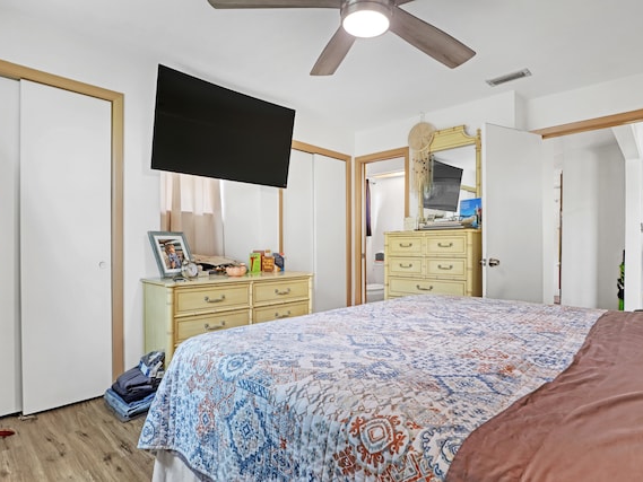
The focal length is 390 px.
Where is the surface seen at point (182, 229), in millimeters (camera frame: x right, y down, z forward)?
(-1208, -98, 3372)

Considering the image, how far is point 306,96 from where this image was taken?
11.9ft

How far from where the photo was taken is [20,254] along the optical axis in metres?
2.29

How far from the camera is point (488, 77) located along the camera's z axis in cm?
325

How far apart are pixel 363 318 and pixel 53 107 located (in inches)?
91.2

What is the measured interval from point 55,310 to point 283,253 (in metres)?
2.03

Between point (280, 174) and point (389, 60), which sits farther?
point (280, 174)

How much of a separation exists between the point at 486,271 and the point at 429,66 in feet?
5.51

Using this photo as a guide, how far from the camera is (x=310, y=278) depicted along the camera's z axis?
11.3ft

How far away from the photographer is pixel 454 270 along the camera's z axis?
3.42 metres

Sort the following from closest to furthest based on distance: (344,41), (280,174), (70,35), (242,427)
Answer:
(242,427) → (344,41) → (70,35) → (280,174)

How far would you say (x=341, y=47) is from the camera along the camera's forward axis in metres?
2.16

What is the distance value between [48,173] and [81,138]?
318 mm

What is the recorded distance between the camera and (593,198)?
5437 mm

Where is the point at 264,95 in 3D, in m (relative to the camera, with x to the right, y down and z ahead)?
(-0.52, -1.34, 3.59)

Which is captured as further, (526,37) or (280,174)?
(280,174)

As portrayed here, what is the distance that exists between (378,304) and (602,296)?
4.88 m

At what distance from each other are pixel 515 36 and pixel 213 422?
2.88m

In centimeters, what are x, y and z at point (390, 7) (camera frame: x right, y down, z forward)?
(31, -105, 177)

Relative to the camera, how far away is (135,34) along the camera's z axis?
2.51m

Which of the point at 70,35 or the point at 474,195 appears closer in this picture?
the point at 70,35

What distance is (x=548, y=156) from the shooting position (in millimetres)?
4360

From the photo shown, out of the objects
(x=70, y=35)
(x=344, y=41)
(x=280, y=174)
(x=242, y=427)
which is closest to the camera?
(x=242, y=427)
